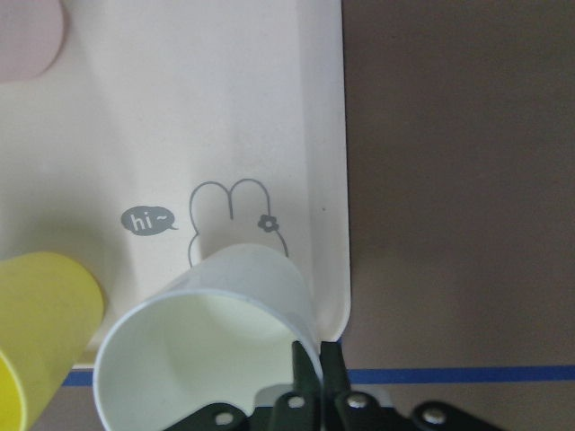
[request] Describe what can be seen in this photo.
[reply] A white cup is at the black gripper, with a yellow cup to its left and part of a pale pink object in the top left corner. Behind them is a pale tray printed with a grey bunny-like outline and a speech bubble. The tray rests on a brown surface crossed by a blue stripe.
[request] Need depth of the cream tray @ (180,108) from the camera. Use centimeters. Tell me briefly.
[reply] 20.4 centimetres from the camera.
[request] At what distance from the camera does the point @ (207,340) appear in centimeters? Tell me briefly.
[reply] I'd estimate 20.3 centimetres.
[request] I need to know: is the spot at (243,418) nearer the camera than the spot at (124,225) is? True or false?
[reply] true
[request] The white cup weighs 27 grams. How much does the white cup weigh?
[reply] The white cup weighs 27 grams.
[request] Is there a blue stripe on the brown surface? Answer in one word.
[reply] Yes
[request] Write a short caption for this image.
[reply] A black gripper at a white cup beside a yellow cup, over a pale tray with a cartoon drawing.
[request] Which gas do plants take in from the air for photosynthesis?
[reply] Carbon dioxide
